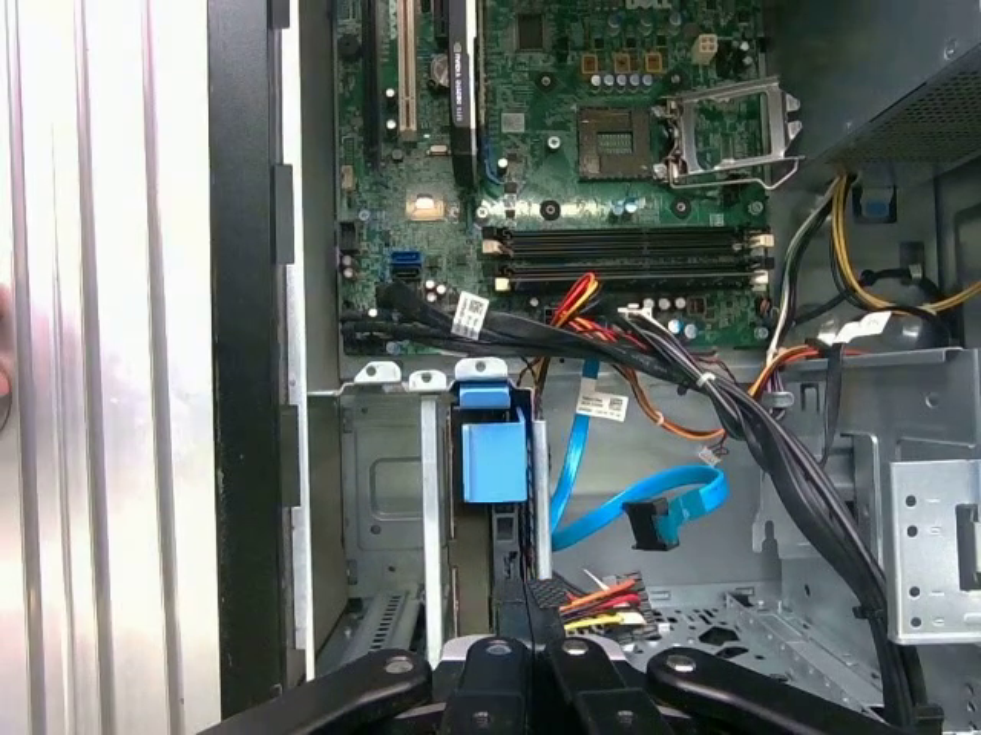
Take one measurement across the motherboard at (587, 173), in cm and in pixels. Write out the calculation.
Real size: about 22.8 cm
Endpoints: (339, 173), (748, 173)
Apparent size = 748 - 339 = 409 px
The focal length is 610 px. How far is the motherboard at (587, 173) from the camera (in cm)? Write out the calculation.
Depth = focal length * real size / apparent size = 610 * 22.8 / 409 = 34.0 cm
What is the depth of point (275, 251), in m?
0.189
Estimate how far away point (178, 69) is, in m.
0.362
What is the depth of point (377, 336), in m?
0.330
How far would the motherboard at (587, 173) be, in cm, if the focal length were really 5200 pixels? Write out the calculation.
Depth = focal length * real size / apparent size = 5200 * 22.8 / 409 = 289.9 cm
